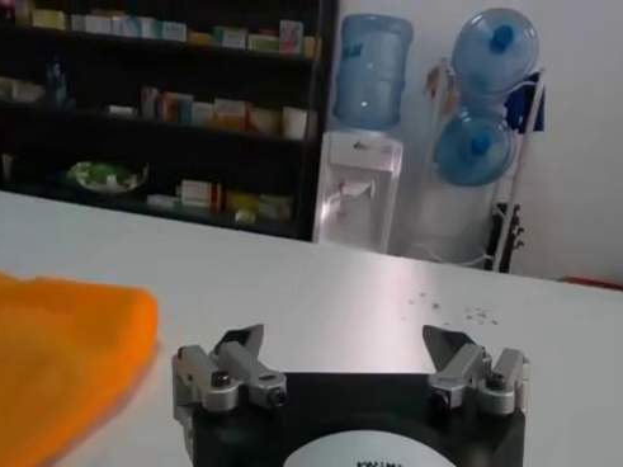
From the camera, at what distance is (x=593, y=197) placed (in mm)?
1735

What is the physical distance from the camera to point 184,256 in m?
0.575

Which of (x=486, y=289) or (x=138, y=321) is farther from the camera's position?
(x=486, y=289)

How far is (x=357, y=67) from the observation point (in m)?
1.493

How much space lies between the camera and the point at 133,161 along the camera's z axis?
2.065 m

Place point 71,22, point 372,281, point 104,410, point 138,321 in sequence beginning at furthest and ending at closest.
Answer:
1. point 71,22
2. point 372,281
3. point 138,321
4. point 104,410

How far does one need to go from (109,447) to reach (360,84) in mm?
1444

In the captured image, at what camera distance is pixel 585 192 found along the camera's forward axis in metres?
1.734

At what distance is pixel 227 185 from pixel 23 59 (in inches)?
45.44

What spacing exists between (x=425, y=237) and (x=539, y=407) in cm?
159.2

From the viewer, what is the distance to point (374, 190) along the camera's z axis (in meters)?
1.556

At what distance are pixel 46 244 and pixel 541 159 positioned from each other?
1.786 m

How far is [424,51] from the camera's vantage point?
1.676 m

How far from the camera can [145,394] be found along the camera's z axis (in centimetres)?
32.3

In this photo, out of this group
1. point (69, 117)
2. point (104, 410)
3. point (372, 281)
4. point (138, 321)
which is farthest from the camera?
point (69, 117)

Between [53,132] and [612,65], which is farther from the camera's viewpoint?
[53,132]

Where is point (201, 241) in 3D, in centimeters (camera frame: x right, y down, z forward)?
(-16.4, 1.2, 63.1)

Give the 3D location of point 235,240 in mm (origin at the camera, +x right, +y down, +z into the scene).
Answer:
(-116, 11, 649)

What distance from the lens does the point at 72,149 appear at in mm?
2112

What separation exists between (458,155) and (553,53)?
0.651 meters

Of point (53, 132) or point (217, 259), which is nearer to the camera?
point (217, 259)

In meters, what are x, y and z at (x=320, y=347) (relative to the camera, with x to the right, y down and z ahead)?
(0.009, 0.109, 0.404)

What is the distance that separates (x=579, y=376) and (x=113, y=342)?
16.62 inches
